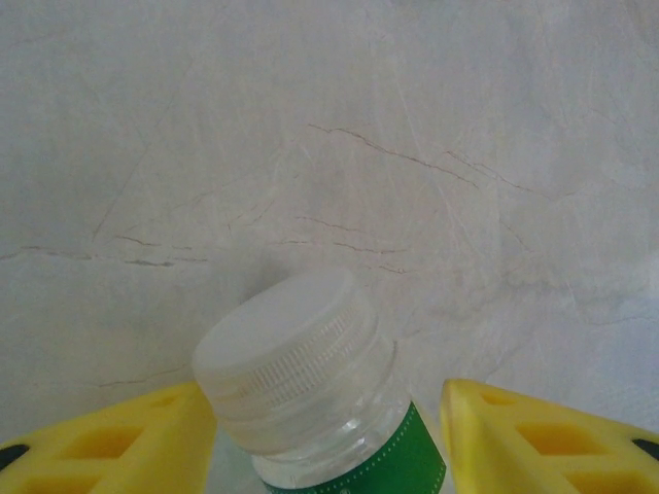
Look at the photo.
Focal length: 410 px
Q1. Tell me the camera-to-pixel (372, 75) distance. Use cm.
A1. approximately 11.8 cm

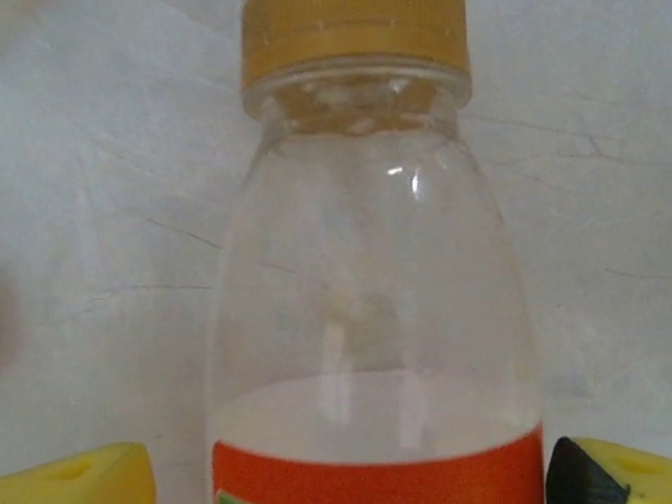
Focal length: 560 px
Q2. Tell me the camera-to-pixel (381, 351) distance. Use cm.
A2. approximately 7.9 cm

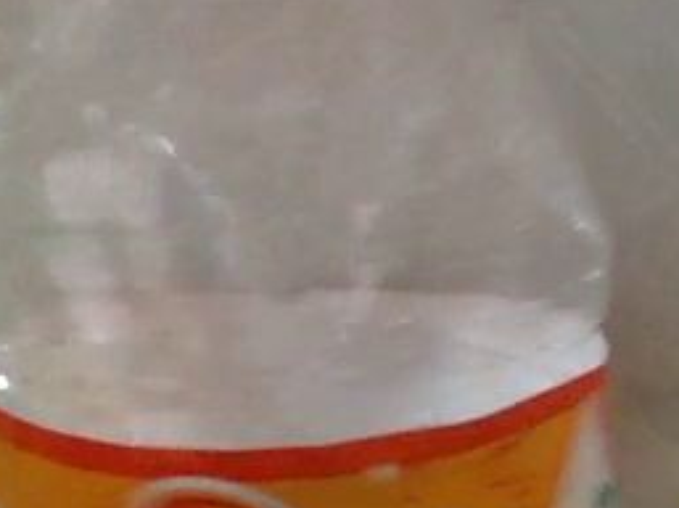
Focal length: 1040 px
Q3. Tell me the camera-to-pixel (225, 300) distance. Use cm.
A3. approximately 6.8 cm

